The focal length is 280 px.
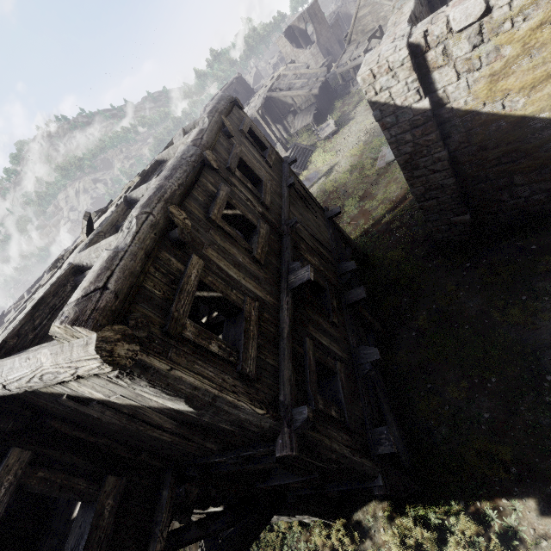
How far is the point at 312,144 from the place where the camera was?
29.4 meters

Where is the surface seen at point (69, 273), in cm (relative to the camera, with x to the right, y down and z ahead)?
(-351, -4, 470)

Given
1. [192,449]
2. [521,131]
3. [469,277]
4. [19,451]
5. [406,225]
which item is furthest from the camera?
[406,225]

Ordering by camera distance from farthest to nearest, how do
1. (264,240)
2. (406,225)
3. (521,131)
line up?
(406,225) > (521,131) > (264,240)

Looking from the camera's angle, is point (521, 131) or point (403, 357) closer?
point (521, 131)

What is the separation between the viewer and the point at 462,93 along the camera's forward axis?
698 centimetres

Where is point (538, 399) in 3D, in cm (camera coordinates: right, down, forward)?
(603, 283, 632)

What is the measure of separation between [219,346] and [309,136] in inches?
1290

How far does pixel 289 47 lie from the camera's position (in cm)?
4538

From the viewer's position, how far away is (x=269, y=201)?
285 inches

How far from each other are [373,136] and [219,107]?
59.7 ft

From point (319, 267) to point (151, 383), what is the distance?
5779 mm

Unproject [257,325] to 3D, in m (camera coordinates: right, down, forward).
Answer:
(-0.28, 0.81, 4.41)

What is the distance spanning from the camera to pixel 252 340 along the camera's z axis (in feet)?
13.6

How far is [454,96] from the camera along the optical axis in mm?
7109

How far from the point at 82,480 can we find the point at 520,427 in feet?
27.8

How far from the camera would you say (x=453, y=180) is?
8.63m

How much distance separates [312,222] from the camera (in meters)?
9.43

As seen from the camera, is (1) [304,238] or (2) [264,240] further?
(1) [304,238]

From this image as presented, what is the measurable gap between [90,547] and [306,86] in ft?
126

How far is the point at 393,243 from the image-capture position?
13695mm

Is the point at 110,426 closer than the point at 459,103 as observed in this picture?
Yes

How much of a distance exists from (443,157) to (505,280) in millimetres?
4411
